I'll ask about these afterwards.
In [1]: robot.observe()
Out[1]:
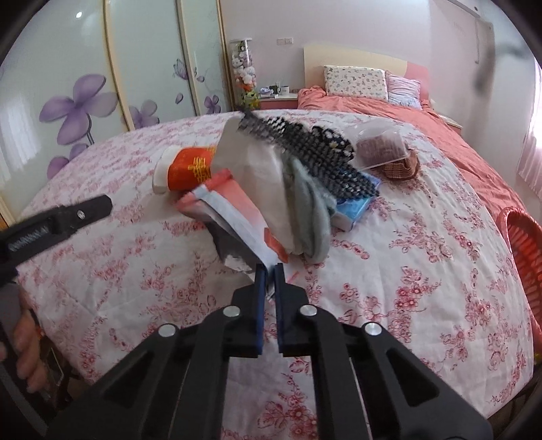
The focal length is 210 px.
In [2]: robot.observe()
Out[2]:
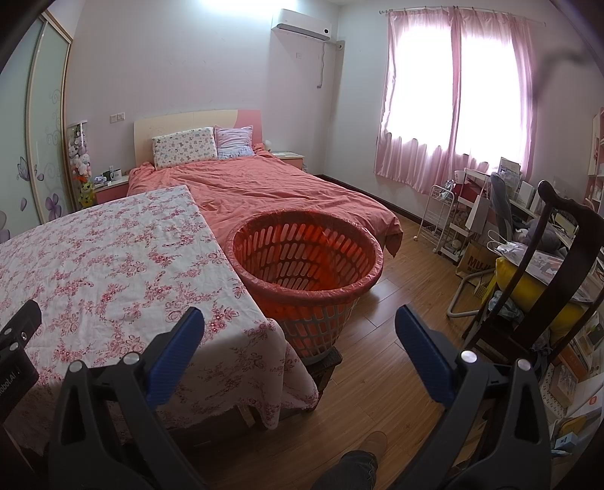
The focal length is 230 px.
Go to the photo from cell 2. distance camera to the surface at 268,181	1601 mm.
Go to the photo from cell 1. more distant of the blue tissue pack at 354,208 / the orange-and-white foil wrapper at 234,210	The blue tissue pack.
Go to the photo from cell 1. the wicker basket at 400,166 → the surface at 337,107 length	1498 mm.
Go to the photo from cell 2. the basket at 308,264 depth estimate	569 mm.
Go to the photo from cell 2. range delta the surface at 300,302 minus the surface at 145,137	-1508 mm.
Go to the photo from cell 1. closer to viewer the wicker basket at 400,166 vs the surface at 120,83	The wicker basket at 400,166.
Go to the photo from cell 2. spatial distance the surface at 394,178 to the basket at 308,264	2287 mm.
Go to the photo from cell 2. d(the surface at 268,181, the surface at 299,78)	1998 mm.
